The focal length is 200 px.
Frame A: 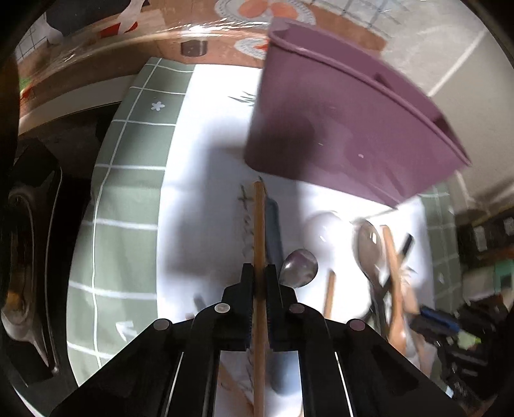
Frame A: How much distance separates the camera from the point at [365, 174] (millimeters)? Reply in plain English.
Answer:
The point at [365, 174] lies at roughly 121 millimeters from the camera.
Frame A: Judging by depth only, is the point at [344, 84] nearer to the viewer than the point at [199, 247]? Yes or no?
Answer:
Yes
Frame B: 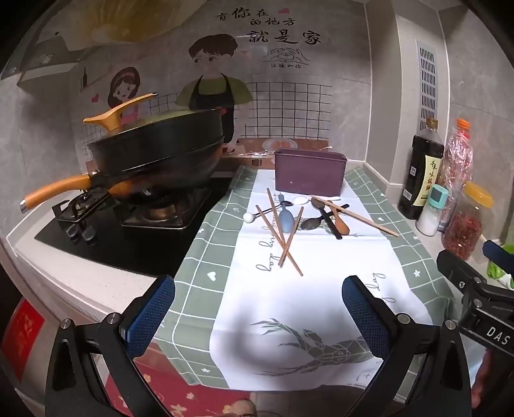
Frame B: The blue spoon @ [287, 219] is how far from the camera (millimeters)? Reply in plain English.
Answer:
As far as I can tell, the blue spoon @ [287, 219] is 392 millimeters from the camera.
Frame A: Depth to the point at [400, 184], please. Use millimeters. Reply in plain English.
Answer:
Measured from the camera, the point at [400, 184] is 118 millimeters away.
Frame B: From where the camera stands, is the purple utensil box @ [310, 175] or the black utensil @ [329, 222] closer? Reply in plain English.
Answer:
Weighing the purple utensil box @ [310, 175] against the black utensil @ [329, 222] for camera distance, the nearer is the black utensil.
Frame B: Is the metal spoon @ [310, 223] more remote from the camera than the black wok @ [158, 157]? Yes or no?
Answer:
Yes
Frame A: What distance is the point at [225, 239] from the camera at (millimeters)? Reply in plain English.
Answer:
As far as I can tell, the point at [225, 239] is 126 millimeters from the camera.
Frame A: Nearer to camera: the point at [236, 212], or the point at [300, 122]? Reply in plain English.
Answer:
For the point at [236, 212] versus the point at [300, 122], closer to the camera is the point at [300, 122].
